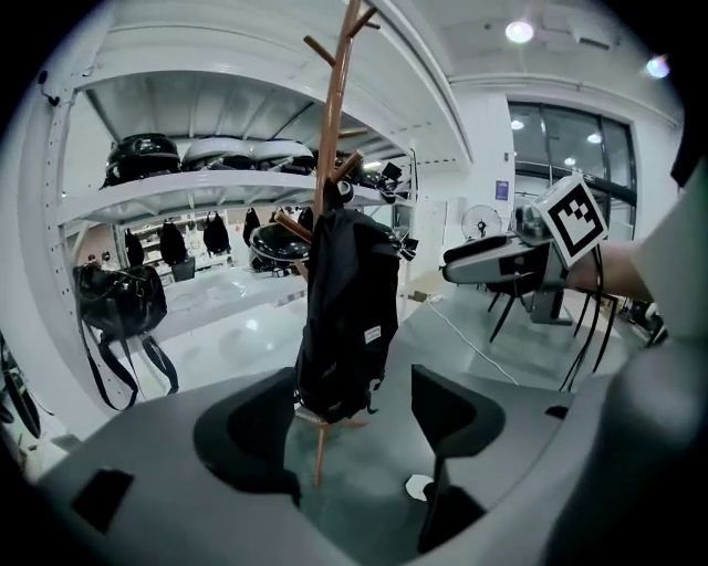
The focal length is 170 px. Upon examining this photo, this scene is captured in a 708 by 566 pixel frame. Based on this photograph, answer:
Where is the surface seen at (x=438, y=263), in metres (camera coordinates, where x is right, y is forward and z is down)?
(2.115, 3.968, -0.478)

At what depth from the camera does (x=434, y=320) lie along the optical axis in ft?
5.647

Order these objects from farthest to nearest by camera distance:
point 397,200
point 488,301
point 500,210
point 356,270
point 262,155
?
point 500,210 → point 488,301 → point 397,200 → point 262,155 → point 356,270

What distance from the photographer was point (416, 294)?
2.452 metres

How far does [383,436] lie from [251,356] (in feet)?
2.662

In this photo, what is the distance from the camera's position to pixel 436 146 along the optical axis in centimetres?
266.2

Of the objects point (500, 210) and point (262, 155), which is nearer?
point (262, 155)

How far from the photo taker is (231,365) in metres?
0.692

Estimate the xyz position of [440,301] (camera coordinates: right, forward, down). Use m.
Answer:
(1.181, 2.150, 0.261)

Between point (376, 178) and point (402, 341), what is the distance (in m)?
1.334

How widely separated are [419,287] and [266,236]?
2.498 meters

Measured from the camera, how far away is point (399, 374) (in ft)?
3.524

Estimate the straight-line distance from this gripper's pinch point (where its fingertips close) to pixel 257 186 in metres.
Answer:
0.622

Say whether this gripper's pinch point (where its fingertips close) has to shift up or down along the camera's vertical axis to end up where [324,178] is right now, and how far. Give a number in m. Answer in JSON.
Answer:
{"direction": "up", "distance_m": 0.244}

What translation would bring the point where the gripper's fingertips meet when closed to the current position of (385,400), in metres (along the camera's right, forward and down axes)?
(0.176, 0.773, 0.668)

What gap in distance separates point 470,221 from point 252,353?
168.20 inches

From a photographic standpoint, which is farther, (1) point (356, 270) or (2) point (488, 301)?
(2) point (488, 301)

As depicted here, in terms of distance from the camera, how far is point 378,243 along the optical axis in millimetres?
304

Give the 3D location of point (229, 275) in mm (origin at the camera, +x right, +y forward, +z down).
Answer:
(-658, 754, -35)

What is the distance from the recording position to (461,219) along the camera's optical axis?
11.519 feet

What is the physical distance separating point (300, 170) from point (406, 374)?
1334 mm

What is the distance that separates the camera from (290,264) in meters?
0.738

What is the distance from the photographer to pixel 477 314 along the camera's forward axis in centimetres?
175.1

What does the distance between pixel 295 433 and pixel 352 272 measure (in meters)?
0.962

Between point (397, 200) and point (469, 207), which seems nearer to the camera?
point (397, 200)

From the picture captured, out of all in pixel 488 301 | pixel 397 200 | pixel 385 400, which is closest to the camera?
pixel 385 400

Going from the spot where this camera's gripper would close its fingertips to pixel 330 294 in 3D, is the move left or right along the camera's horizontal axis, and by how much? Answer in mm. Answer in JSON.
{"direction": "left", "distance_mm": 45}
